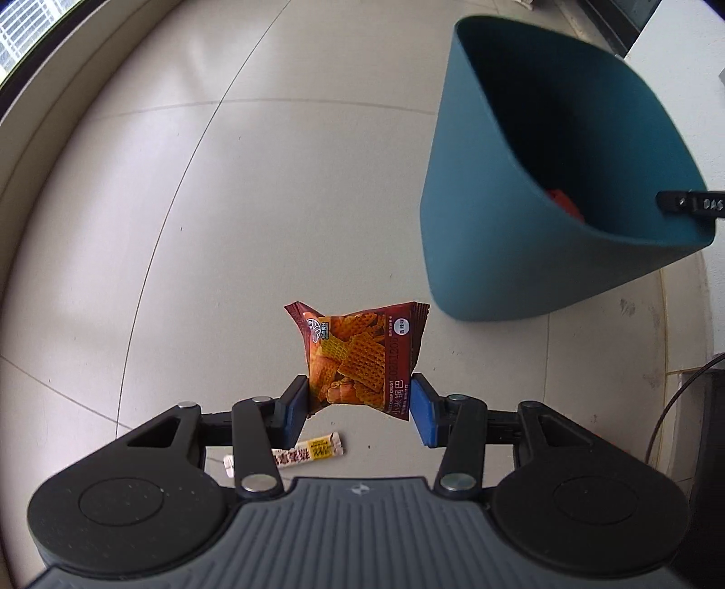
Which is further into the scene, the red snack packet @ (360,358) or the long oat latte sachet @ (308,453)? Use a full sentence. For the red snack packet @ (360,358) versus the long oat latte sachet @ (308,453), the deeper object is the long oat latte sachet.
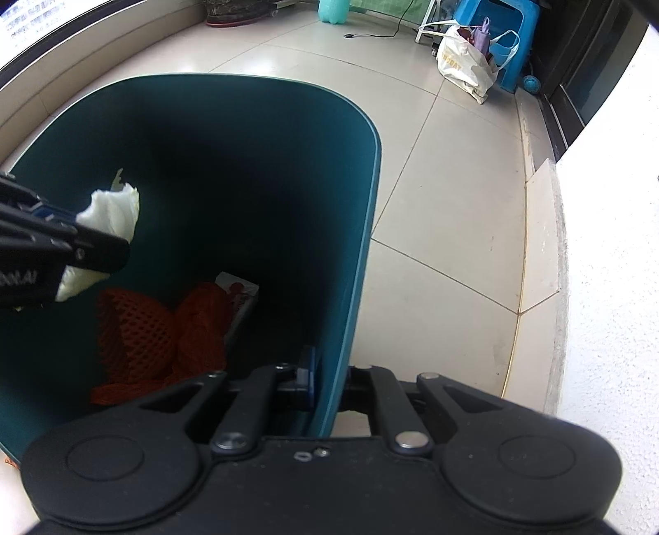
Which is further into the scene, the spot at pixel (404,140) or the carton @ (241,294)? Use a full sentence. For the spot at pixel (404,140) versus the carton @ (241,294), the deeper object is the spot at pixel (404,140).
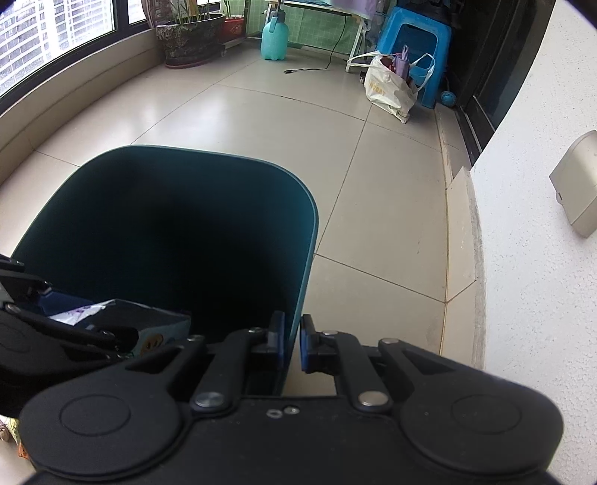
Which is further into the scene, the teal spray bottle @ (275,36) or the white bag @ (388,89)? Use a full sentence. For the teal spray bottle @ (275,36) versus the white bag @ (388,89), the deeper object is the teal spray bottle.
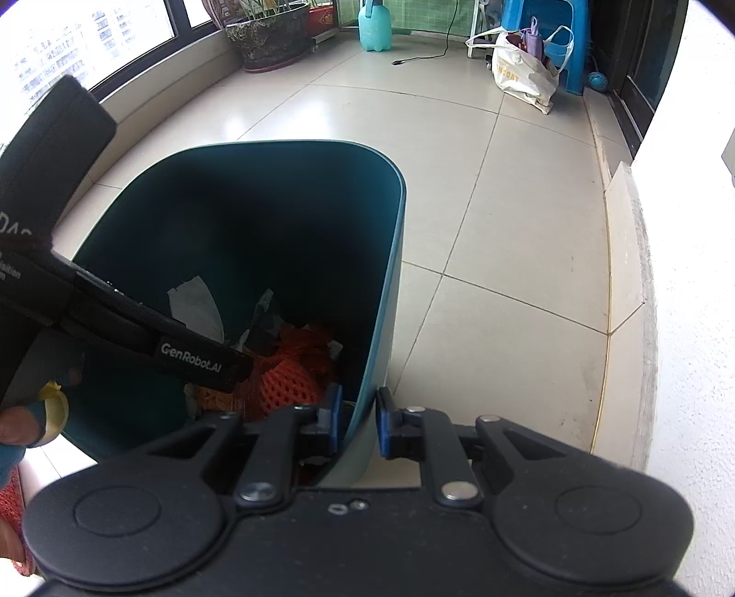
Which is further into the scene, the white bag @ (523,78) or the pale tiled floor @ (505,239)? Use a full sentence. For the white bag @ (523,78) versus the pale tiled floor @ (505,239), the deeper object is the white bag.
